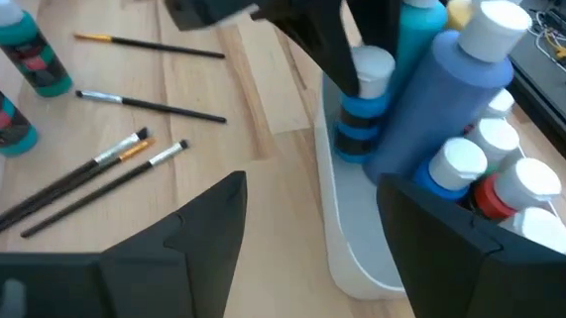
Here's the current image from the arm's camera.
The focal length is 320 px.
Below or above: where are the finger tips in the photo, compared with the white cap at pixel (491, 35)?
The finger tips appear below the white cap at pixel (491, 35) in the photo.

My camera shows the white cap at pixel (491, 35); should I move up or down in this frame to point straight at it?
Up from the camera's view.

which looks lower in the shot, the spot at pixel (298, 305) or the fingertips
The spot at pixel (298, 305) is lower in the shot.

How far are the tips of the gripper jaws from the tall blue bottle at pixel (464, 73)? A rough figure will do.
5 inches.

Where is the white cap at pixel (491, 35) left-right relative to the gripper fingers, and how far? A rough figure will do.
Approximately 4 inches to the right.

